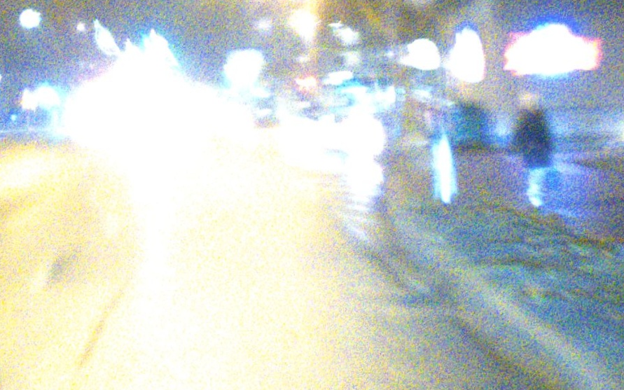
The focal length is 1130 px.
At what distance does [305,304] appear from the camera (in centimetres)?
884

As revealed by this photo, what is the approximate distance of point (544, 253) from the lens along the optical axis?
1099 centimetres

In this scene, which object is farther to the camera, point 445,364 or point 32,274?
point 32,274

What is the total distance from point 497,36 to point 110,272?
24.6 meters

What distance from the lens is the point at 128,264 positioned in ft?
34.8

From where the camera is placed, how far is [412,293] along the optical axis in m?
9.35

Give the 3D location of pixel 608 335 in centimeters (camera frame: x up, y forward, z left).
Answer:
(-79, 699, -178)

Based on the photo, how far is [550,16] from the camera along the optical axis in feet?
109

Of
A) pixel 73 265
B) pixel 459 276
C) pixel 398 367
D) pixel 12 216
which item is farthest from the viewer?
pixel 12 216

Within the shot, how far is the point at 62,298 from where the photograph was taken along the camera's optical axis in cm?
886

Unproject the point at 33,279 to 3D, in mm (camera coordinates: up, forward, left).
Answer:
(-694, 9693, 2396)

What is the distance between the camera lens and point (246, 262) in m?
10.8

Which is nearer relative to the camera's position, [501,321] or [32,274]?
[501,321]

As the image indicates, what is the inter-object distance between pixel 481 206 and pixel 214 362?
30.5ft

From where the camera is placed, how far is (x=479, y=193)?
16.8 metres

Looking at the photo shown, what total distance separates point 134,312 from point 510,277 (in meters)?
3.18

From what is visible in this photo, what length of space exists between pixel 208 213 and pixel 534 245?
5846 mm

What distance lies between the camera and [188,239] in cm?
1277

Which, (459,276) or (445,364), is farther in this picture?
(459,276)

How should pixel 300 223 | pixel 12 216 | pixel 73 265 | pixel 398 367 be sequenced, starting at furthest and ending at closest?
pixel 12 216, pixel 300 223, pixel 73 265, pixel 398 367

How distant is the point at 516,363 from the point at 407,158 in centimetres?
2667

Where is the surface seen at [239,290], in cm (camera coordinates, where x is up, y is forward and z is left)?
(-75, 945, 61)

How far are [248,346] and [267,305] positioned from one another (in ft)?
5.13
